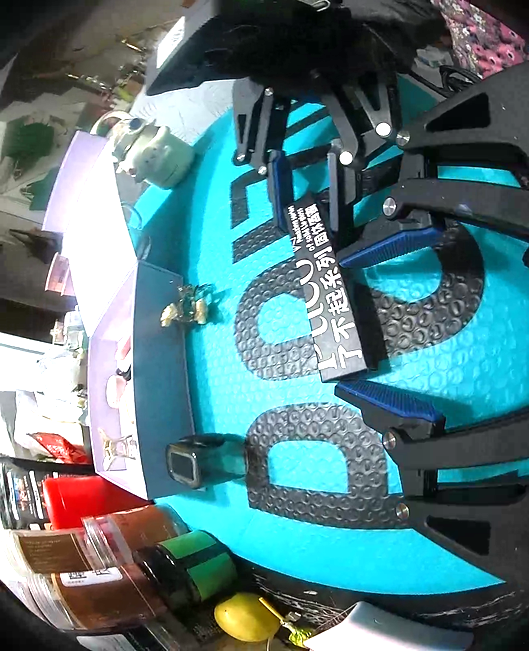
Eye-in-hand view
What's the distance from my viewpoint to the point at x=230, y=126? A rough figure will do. ~305 millimetres
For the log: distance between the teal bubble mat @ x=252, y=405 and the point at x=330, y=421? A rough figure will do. ~60 millimetres
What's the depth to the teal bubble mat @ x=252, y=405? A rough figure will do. ~168 millimetres
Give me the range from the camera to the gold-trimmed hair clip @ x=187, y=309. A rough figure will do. ~198 millimetres
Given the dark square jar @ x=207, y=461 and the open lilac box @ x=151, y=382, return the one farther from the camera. the open lilac box
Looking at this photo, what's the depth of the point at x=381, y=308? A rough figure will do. ~124 millimetres
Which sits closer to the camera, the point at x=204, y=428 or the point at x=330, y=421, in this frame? the point at x=330, y=421
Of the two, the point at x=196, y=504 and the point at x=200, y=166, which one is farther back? the point at x=200, y=166
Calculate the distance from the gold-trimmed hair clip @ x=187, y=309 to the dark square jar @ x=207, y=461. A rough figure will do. ~120 millimetres
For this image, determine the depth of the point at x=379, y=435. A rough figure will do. ~110 millimetres
